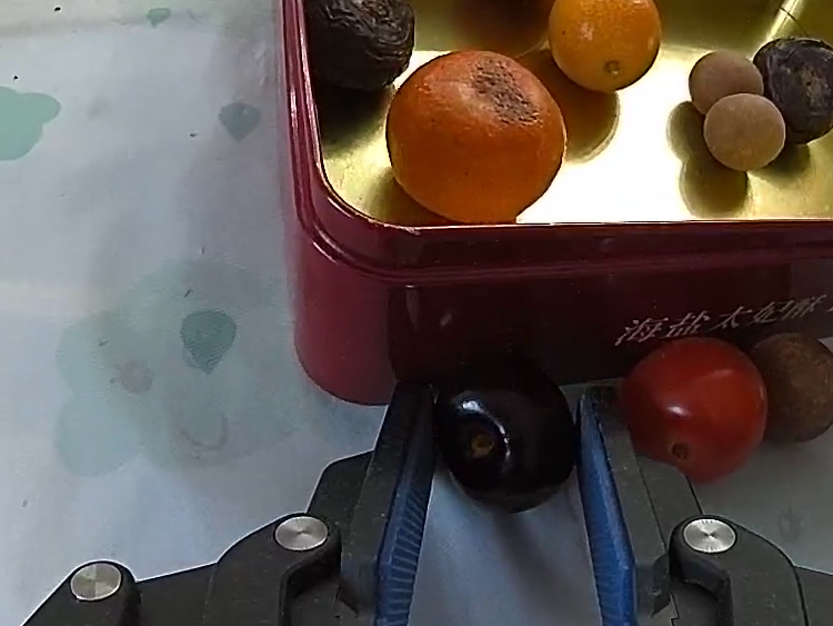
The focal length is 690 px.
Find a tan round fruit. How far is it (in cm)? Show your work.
Pixel: (743, 128)
Edges: (744, 93), (744, 170)
Apparent size = 170 − 93 = 77 px
True size ≈ 2.3 cm
Distance = focal length × true size / apparent size = 690 × 2.3 / 77 = 20.6 cm
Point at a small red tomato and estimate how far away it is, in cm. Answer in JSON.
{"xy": [694, 398], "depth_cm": 11.8}
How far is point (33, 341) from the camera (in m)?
0.113
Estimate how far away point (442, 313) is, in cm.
10.6
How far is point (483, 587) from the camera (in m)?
0.111
